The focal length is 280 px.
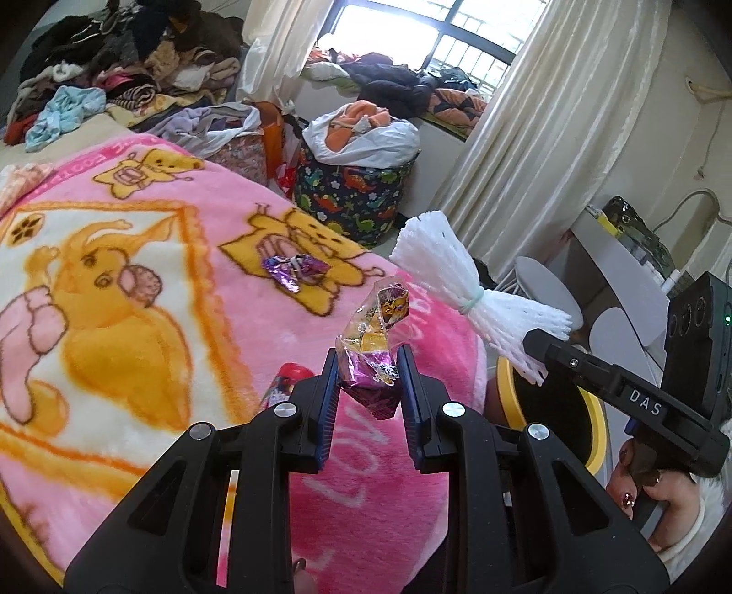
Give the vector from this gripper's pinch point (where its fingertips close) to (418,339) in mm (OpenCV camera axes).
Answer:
(66, 26, 212)

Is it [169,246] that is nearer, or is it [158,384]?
[158,384]

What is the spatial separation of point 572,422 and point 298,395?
1.778ft

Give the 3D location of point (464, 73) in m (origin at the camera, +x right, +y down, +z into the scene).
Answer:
(0.591, -1.304, 1.241)

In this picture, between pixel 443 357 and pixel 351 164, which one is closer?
pixel 443 357

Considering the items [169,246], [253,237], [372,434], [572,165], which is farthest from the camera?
[572,165]

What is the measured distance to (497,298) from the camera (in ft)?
0.584

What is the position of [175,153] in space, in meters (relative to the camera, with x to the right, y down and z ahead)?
(-0.407, -0.294, 0.449)

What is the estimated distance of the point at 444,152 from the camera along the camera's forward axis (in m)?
1.284

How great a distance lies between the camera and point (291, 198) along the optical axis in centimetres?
136.8

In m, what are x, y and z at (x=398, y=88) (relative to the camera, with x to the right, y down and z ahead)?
(0.165, -1.019, 1.148)

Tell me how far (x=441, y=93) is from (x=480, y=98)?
204 millimetres

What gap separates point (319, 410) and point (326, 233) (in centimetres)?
36.8

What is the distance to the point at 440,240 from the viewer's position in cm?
17.6

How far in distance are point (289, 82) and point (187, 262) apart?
61.43 inches

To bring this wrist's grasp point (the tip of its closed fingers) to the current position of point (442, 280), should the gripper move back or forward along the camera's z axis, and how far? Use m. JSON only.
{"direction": "forward", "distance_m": 0.053}

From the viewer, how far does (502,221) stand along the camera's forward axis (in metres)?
1.297

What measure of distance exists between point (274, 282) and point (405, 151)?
0.964 meters

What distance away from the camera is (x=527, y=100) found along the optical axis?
875 mm

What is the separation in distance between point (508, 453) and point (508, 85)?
4.488 ft

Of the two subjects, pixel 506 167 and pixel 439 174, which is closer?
pixel 506 167

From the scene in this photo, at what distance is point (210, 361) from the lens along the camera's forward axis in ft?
0.702

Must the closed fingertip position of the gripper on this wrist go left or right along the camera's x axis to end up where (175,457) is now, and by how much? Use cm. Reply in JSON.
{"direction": "left", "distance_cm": 5.1}

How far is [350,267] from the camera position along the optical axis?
390 millimetres

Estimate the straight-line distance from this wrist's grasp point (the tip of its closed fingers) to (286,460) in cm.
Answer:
6.9

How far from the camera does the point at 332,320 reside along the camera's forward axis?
0.311 metres

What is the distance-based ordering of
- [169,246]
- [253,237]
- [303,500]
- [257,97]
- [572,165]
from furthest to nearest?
[257,97] > [572,165] > [253,237] > [169,246] > [303,500]
